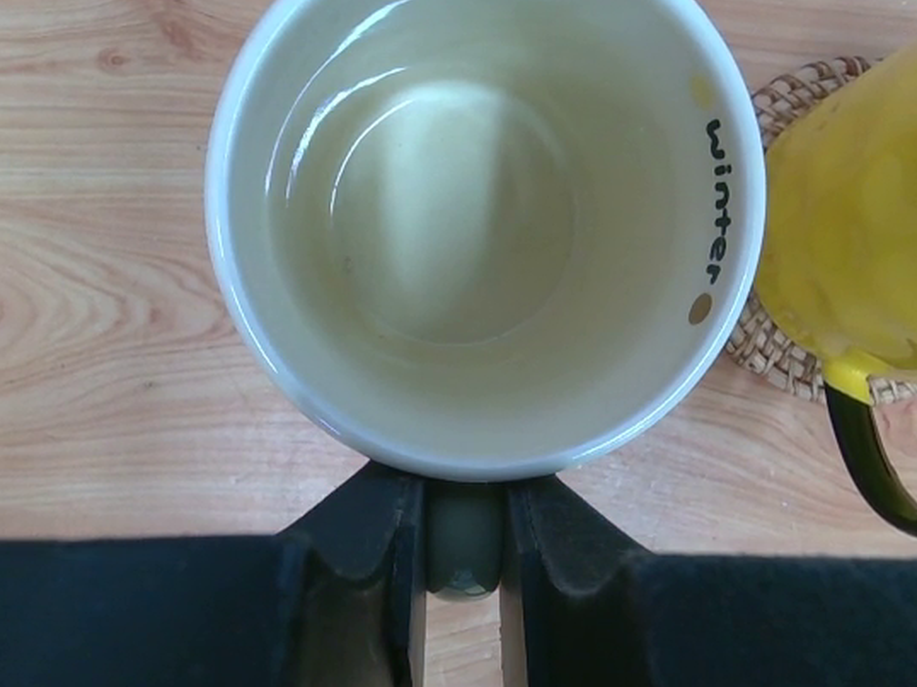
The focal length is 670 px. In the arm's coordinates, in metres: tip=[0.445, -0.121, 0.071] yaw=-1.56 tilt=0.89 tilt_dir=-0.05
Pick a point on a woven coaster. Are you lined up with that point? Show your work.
Woven coaster: at (757, 345)
Going straight down, the gripper lands at: (467, 434)
Error right in the image ≈ 0.091 m
Error up in the image ≈ 0.023 m
Image right, in the arm's axes = (cos(yaw), sin(yaw)) = (cos(-1.56), sin(-1.56)) = (0.011, -1.000)
Image up, in the arm's axes = (-sin(yaw), cos(yaw)) = (1.000, 0.011)
Move = error right · image right + error up · image up = 0.091 · (0.011, -1.000) + 0.023 · (1.000, 0.011) = (0.024, -0.091) m
Target = tip + move = (0.445, -0.121) + (0.024, -0.091) = (0.469, -0.212) m
Length of the move = √(0.024² + (-0.091)²) = 0.094 m
Lined up (within 0.02 m)? 0.094 ≥ 0.02, so no
